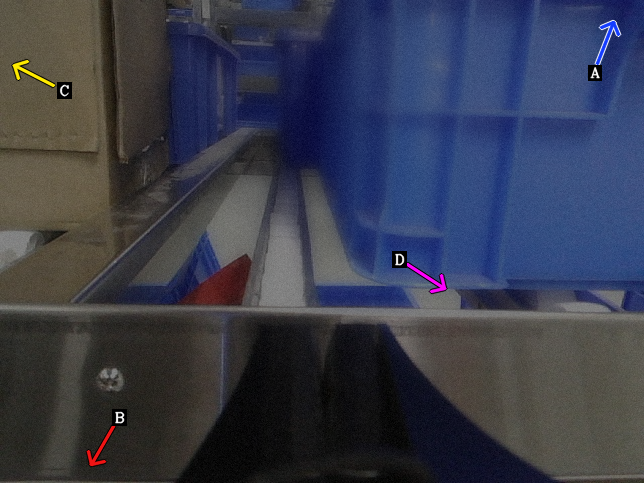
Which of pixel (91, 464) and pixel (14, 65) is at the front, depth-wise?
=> Pixel (91, 464).
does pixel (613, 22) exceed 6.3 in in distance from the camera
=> Yes.
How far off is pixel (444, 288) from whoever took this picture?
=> 9.6 in.
